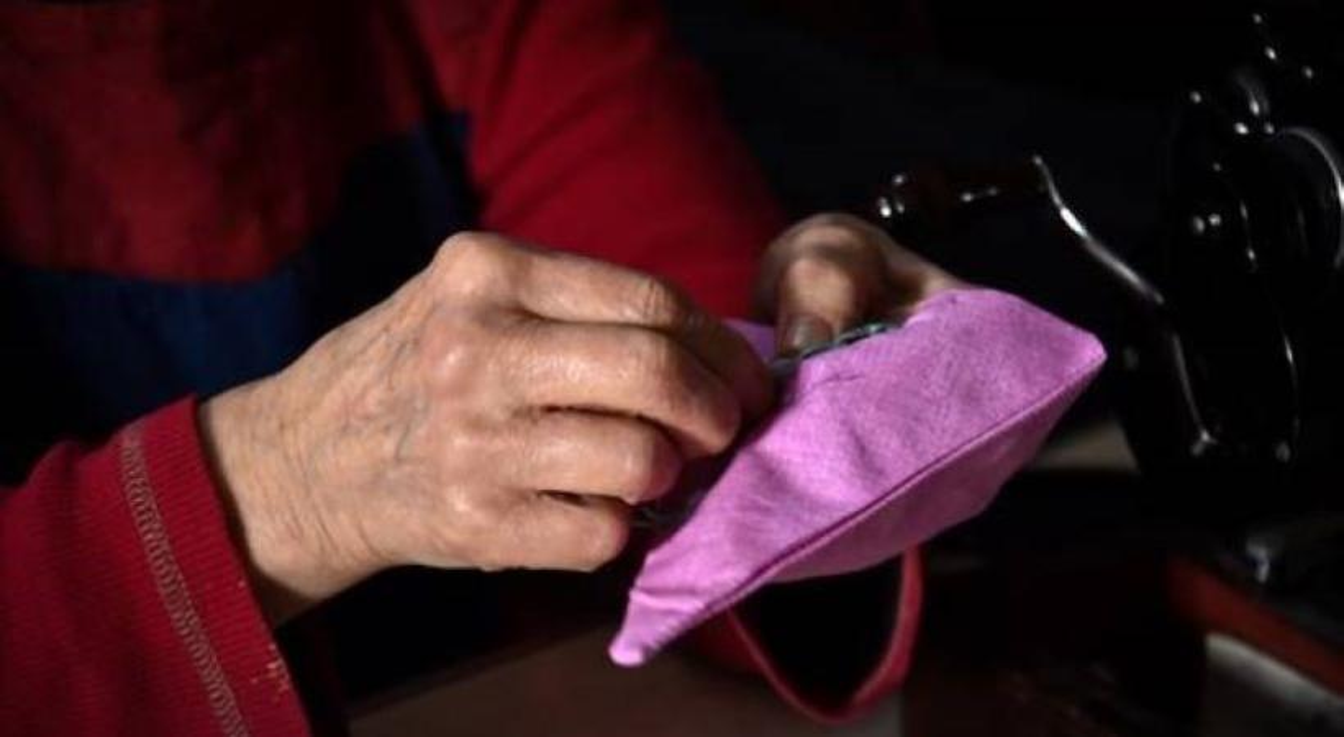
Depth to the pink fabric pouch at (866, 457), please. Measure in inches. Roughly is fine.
21 in
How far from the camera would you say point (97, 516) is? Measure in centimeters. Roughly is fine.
55 cm
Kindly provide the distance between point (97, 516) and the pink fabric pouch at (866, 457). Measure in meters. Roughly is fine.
0.16 m
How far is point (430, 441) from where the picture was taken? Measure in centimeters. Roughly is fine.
52 cm
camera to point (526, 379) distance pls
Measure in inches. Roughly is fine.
20 in
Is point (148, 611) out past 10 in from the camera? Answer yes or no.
yes
